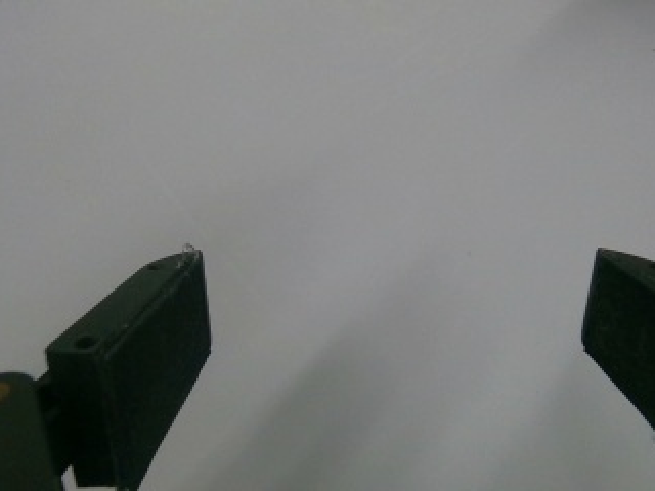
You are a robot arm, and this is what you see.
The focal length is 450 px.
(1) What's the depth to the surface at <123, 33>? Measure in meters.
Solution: 0.269
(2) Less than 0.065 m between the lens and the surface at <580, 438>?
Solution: no
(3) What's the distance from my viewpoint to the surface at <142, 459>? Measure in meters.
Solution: 0.072
